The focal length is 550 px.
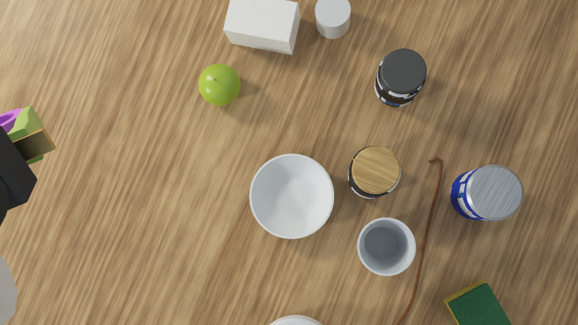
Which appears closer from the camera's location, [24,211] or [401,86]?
[401,86]

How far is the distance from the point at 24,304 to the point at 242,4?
0.578 meters

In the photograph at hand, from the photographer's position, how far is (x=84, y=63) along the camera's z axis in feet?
2.928

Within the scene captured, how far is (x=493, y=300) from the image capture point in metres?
0.769

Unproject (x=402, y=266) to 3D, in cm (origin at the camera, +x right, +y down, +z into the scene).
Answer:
(15.1, 13.9, 73.0)

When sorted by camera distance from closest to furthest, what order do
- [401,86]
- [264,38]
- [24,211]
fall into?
[401,86]
[264,38]
[24,211]

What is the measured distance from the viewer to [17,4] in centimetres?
91.3

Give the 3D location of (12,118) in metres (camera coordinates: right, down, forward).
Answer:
(-0.255, -0.040, 0.505)

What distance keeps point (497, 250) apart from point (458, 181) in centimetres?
12.5

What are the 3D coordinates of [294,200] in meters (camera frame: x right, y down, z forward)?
(0.008, 0.058, 0.838)

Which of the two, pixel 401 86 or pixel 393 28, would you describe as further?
pixel 393 28

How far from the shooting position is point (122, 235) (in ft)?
2.821

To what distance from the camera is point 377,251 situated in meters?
0.820

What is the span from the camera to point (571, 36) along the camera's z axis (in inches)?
32.69

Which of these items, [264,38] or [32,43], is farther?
[32,43]

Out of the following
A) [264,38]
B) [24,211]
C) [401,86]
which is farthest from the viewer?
[24,211]

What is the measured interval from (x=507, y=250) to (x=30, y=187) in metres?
0.657

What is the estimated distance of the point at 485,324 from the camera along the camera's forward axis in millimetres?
767

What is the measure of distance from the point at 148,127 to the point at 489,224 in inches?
21.52

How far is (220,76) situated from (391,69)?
25.0 centimetres

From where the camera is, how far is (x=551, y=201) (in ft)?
2.656

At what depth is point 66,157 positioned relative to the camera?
880 mm

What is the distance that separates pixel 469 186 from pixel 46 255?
651 millimetres
